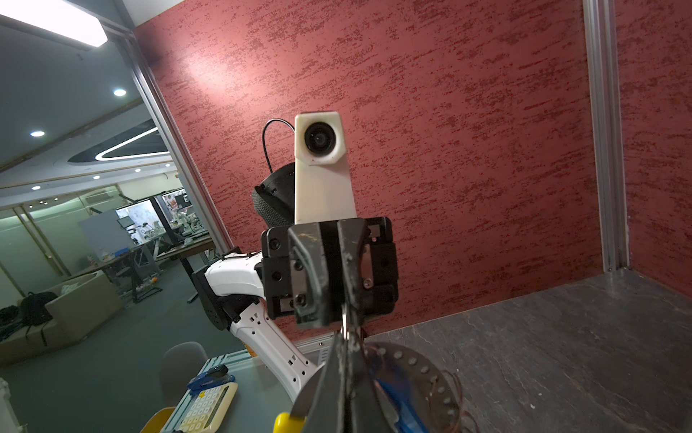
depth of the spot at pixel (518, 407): 17.4 in
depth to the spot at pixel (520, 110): 23.1 in
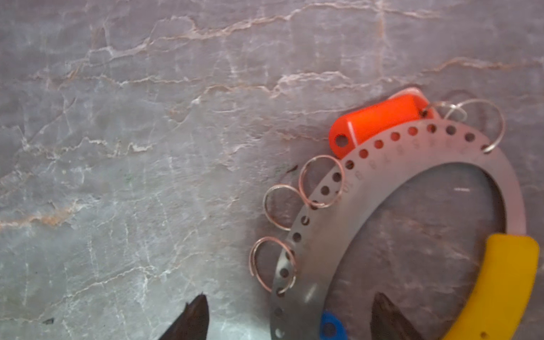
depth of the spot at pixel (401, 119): 4.4 in
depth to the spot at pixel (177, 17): 6.2 in
